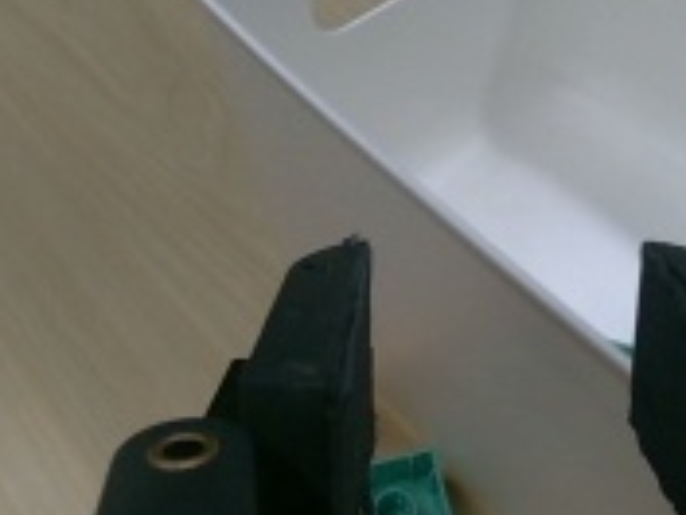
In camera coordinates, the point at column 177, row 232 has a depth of 343 mm.
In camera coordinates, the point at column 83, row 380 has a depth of 308 mm.
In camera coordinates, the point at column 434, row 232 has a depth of 156 mm.
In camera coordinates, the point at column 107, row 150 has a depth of 373 mm.
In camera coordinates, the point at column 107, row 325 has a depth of 321 mm.
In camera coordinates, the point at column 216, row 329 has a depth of 315 mm.
